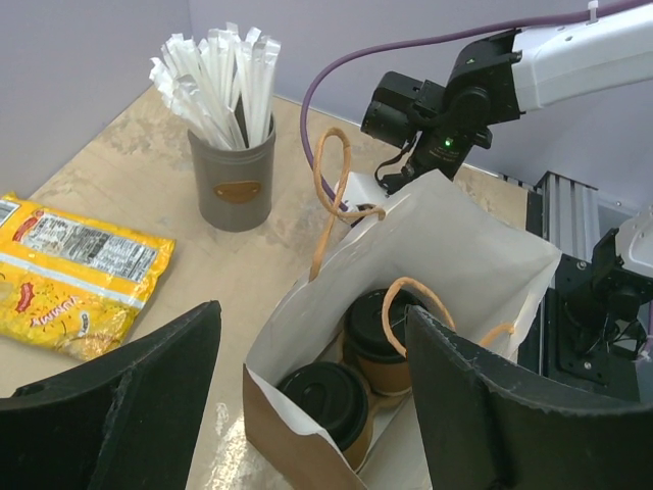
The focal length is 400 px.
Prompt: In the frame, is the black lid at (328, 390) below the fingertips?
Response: yep

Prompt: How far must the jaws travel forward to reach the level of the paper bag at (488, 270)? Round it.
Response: 5 in

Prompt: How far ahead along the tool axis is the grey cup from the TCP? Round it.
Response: 12 in

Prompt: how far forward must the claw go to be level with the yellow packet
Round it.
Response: 8 in

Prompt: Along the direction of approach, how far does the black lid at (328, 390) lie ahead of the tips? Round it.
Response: 2 in

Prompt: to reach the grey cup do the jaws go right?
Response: nope

